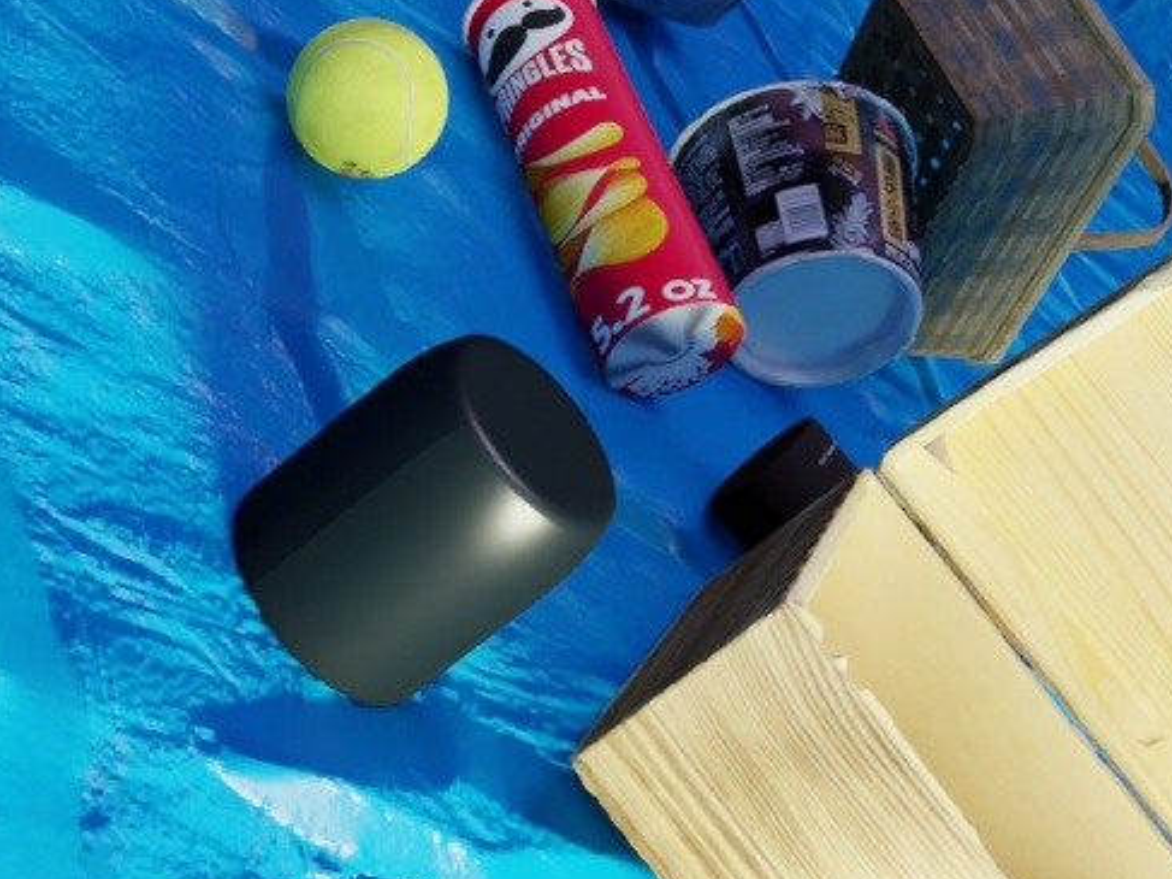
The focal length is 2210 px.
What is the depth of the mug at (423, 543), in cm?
71.6
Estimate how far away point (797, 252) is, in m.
1.08
